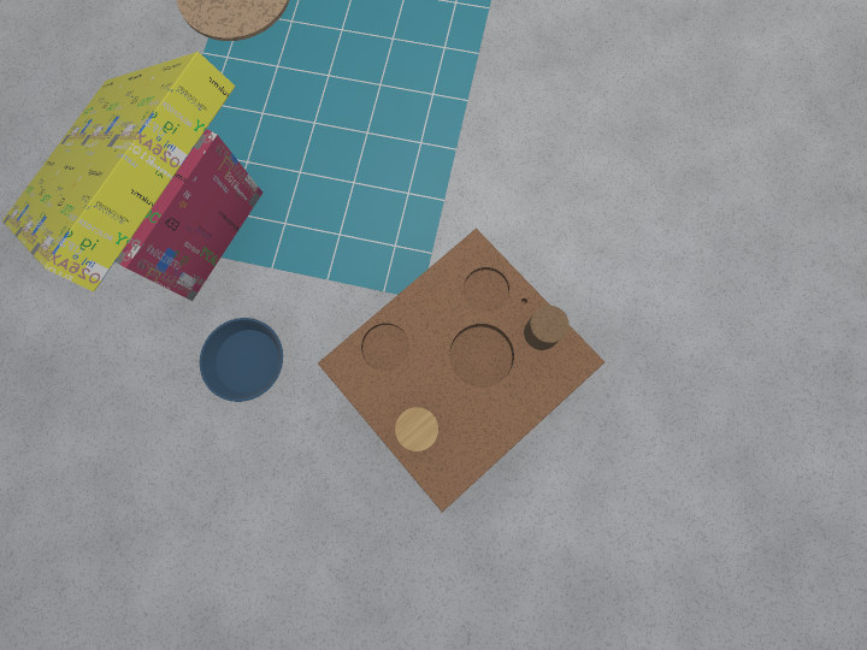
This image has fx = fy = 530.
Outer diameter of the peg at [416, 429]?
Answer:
3 centimetres
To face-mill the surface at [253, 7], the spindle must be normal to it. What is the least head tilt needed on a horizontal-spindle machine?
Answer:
90°
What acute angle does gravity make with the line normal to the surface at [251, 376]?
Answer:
0°
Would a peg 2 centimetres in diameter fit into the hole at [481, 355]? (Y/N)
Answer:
Y
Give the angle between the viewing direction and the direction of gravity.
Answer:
12°
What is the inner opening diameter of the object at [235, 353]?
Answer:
6 centimetres
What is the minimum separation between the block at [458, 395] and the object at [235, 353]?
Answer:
3 centimetres
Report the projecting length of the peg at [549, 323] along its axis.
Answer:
3 centimetres
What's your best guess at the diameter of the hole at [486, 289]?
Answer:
3 centimetres
